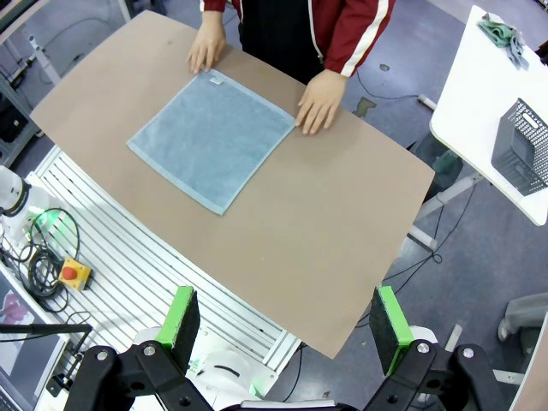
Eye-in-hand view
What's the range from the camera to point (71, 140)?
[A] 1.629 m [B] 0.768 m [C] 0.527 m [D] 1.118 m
B
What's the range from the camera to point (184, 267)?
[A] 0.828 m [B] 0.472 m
A
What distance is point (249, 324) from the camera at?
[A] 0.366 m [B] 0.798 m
B
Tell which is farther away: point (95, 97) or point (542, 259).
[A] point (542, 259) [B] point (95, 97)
A
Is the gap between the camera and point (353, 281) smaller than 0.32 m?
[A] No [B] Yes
A
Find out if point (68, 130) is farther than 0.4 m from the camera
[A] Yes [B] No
A
